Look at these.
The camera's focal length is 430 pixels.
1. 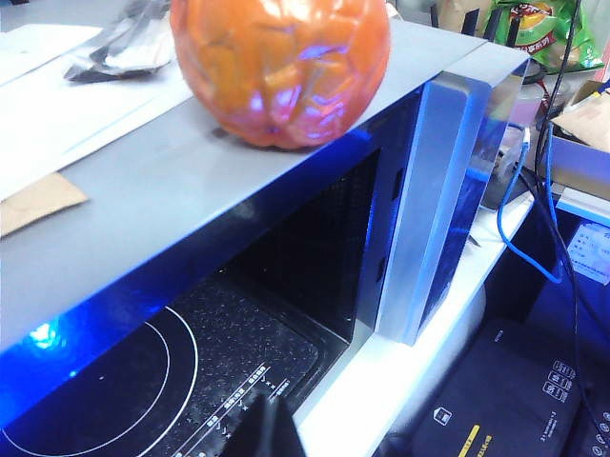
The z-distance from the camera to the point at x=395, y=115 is 22.6 cm.
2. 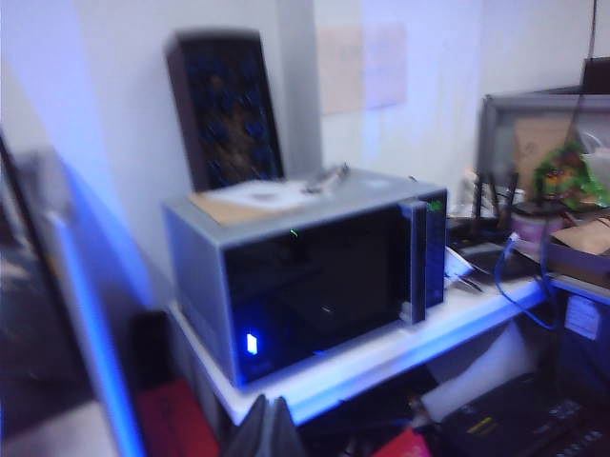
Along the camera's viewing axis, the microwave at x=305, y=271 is 68.1 cm out.
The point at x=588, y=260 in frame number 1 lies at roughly 63.2 cm from the camera.
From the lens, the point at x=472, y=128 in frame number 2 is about 140.5 cm away.
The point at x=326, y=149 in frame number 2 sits 113.8 cm from the camera.
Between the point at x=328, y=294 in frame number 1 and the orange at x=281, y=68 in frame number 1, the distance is 23.4 cm.
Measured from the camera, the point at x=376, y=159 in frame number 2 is 123.4 cm away.
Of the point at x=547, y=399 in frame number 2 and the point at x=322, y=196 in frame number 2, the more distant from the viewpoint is the point at x=547, y=399 in frame number 2.
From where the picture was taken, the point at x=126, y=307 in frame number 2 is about 117.0 cm away.
